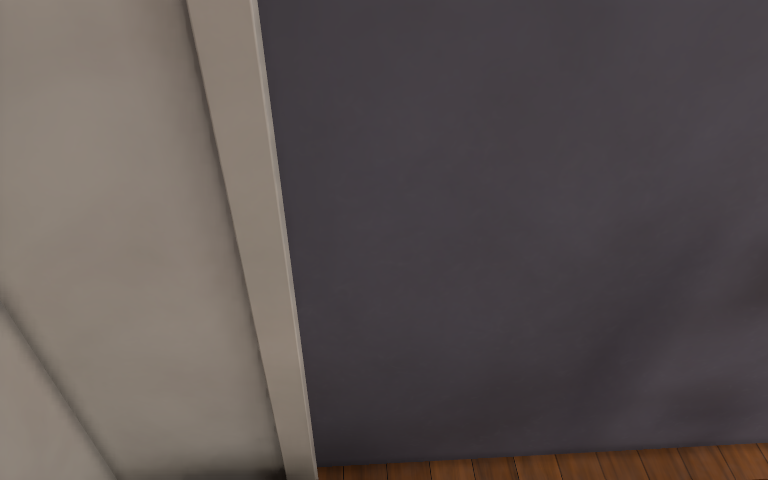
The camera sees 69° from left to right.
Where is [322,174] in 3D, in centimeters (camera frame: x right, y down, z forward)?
(-11.5, -12.2, 103.8)

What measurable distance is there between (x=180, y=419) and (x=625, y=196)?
3.701 ft

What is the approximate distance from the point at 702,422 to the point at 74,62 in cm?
193.7

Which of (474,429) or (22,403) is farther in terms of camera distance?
(474,429)

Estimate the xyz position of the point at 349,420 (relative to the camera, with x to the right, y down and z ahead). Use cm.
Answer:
(-10.0, 52.6, 162.0)

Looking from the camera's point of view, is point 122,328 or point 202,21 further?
point 122,328

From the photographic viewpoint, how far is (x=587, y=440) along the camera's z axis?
5.898 ft

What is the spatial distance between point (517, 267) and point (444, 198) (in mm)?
270

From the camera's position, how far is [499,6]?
853mm

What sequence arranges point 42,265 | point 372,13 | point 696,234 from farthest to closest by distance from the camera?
point 696,234 → point 42,265 → point 372,13

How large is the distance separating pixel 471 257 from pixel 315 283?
34.7 centimetres

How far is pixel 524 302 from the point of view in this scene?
4.333 ft

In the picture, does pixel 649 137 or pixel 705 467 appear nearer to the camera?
pixel 649 137

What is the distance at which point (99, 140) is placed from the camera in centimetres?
82.6

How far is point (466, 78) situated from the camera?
92.9cm

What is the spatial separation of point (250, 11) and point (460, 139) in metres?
0.452

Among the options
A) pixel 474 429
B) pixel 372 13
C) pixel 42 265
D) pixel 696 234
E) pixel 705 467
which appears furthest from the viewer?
pixel 705 467

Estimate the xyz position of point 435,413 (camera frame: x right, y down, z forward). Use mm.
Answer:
(150, 507, 1626)

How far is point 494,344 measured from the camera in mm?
1423

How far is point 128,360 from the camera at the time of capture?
1177 mm

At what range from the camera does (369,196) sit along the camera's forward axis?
3.543ft

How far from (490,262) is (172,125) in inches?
28.08

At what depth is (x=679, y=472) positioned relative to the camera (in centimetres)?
180.9
